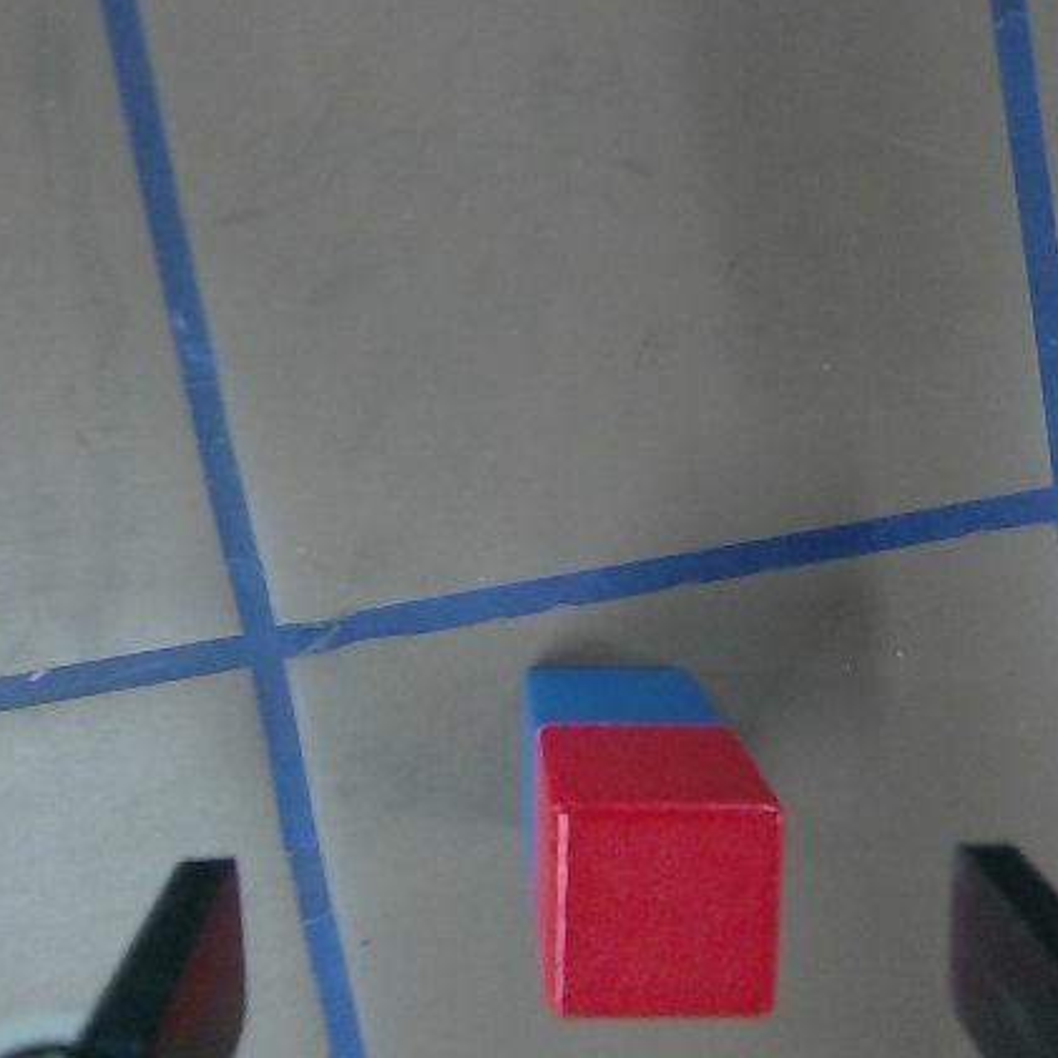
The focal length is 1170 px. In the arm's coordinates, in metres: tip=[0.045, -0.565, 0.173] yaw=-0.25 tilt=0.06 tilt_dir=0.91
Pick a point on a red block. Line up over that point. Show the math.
Red block: at (662, 818)
Spot straight below the gripper: (531, 623)
Offset right in the picture ≈ 0.022 m
Offset up in the picture ≈ -0.022 m
Picture right, in the arm's axes = (cos(yaw), sin(yaw)) = (cos(-0.25), sin(-0.25)) = (0.969, -0.247)
Picture up, in the arm's axes = (-sin(yaw), cos(yaw)) = (0.247, 0.969)
Move = offset right · picture right + offset up · picture up = 0.022 · (0.969, -0.247) + (-0.022) · (0.247, 0.969) = (0.016, -0.027) m
Goal = tip + move = (0.045, -0.565) + (0.016, -0.027) = (0.061, -0.592) m
Length of the move = √(0.016² + (-0.027)²) = 0.031 m
Lined up already (within 0.02 m)? 0.031 ≥ 0.02, so no
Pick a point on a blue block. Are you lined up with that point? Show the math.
Blue block: at (561, 694)
Spot straight below the gripper: (531, 623)
Offset right in the picture ≈ 0.006 m
Offset up in the picture ≈ -0.016 m
Picture right, in the arm's axes = (cos(yaw), sin(yaw)) = (cos(-0.25), sin(-0.25)) = (0.969, -0.247)
Picture up, in the arm's axes = (-sin(yaw), cos(yaw)) = (0.247, 0.969)
Move = offset right · picture right + offset up · picture up = 0.006 · (0.969, -0.247) + (-0.016) · (0.247, 0.969) = (0.002, -0.017) m
Goal = tip + move = (0.045, -0.565) + (0.002, -0.017) = (0.047, -0.582) m
Length of the move = √(0.002² + (-0.017)²) = 0.017 m
Lined up (within 0.02 m)? 0.017 < 0.02, so yes
